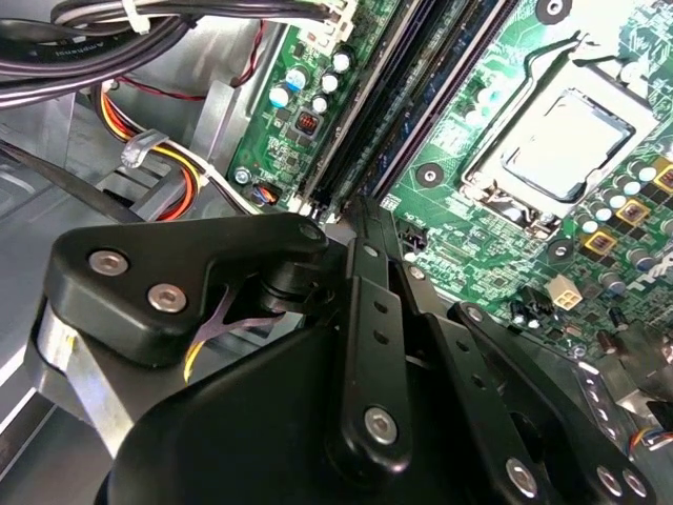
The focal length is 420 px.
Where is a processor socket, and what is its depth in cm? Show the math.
Position in the image: (573, 121)
Edges: (505, 108), (613, 169)
Apparent span = √((613 - 505)² + (169 - 108)²) = 124 px
True span ≈ 5.1 cm
Depth = focal length · true span / apparent span = 420 · 5.1 / 124 = 17.3 cm
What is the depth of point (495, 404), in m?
0.08
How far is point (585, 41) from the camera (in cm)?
14.9
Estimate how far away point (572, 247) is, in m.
0.20
